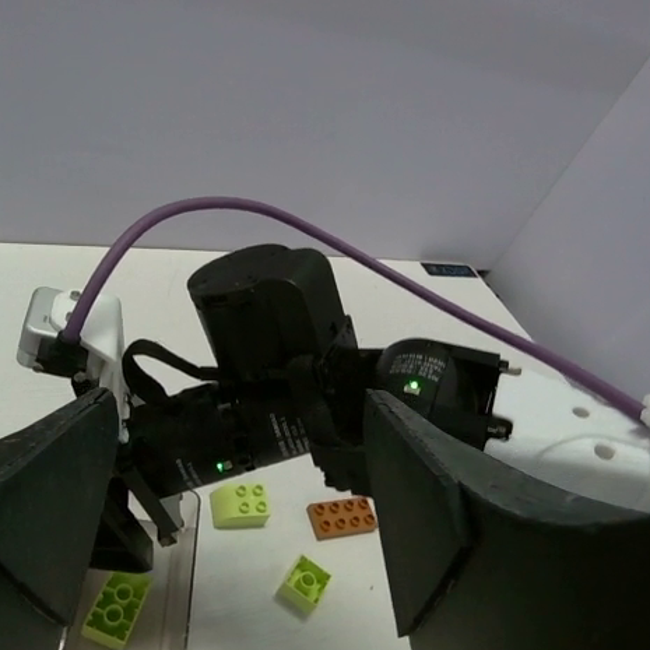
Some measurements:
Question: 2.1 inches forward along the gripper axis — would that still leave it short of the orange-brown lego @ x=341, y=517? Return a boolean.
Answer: True

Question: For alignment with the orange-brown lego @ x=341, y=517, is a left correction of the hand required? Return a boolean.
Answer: False

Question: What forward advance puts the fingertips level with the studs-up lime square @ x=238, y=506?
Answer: ~4.3 inches.

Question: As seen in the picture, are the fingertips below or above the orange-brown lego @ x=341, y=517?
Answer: Above.

